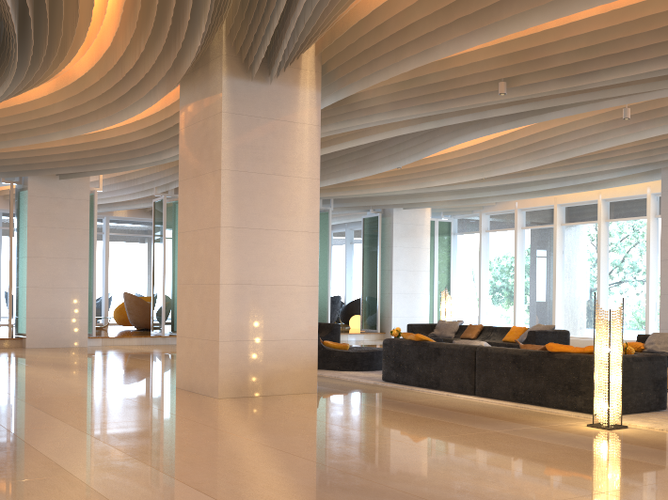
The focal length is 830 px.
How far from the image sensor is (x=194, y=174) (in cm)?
983

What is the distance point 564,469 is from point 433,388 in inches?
182

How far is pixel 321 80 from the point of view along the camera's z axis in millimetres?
10318

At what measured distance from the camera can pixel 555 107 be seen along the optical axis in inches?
429

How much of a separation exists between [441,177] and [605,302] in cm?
536

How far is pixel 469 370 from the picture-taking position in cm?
943

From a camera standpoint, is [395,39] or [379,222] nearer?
[395,39]

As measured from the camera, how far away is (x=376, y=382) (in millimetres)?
10785

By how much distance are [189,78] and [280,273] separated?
8.51ft

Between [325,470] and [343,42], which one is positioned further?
[343,42]

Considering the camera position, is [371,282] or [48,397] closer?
[48,397]

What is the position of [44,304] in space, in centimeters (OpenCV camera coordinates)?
(-598, 115, 1742)

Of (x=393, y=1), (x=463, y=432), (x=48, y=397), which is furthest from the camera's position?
(x=48, y=397)

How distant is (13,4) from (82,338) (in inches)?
445

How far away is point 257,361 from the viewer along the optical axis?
9.31 m

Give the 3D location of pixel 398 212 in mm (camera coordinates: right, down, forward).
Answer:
(1722, -984, 22287)

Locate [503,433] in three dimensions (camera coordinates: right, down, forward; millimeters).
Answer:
(1414, 1531, 6834)

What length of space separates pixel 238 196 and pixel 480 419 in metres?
3.62

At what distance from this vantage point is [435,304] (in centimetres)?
2342

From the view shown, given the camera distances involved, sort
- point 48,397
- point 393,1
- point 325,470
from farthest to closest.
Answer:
point 48,397
point 393,1
point 325,470

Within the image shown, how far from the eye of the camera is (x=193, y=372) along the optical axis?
9.65 m

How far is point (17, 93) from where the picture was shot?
11.3m

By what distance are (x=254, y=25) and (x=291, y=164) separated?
6.07 ft
